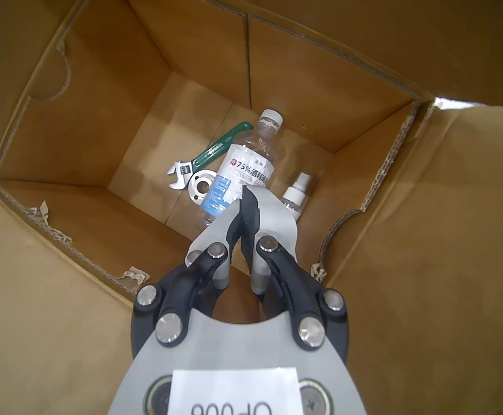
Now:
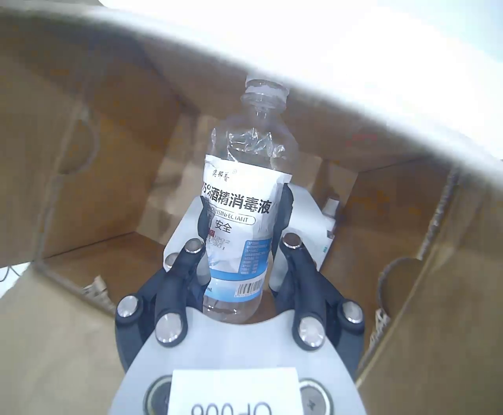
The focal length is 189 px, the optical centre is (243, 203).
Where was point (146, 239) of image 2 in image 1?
[115, 195]
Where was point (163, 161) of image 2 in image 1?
[145, 118]
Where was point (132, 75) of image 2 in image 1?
[115, 21]
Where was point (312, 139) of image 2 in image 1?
[286, 105]
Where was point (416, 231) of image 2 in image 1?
[368, 186]
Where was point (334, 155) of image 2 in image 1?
[309, 128]
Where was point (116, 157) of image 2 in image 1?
[89, 98]
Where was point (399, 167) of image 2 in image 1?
[367, 135]
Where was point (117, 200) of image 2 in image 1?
[87, 144]
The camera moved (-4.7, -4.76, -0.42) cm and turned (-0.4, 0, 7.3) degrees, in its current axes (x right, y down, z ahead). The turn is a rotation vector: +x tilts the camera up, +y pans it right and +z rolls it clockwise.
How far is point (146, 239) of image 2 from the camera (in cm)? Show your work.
Same point in image 1: (115, 195)
Lens distortion: small
Without the rotation = (115, 195) rotated by (0.4, 0, -7.3) degrees = (115, 210)
Disparity in x = 115 - 146 = -31 px
Pixels from centre = 115 - 243 = -128 px
Depth = (focal length × move right - pixels from centre × move ahead) / disparity = (189 × (-4.7) - (-128) × (-0.42)) / (-31) = (-888.3 - 53.76) / (-31) = -942.06 / (-31) = 30.4 cm
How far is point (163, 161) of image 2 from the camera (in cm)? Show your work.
Same point in image 1: (145, 118)
Lens distortion: small
Without the rotation = (145, 118) rotated by (0.4, 0, -7.3) degrees = (135, 130)
Disparity in y = 130 - 161 = -31 px
Pixels from centre = 130 - 203 = -73 px
Depth = (focal length × move down - pixels from centre × move ahead) / disparity = (189 × (-4.76) - (-73) × (-0.42)) / (-31) = (-899.64 - 30.66) / (-31) = -930.3 / (-31) = 30.0 cm
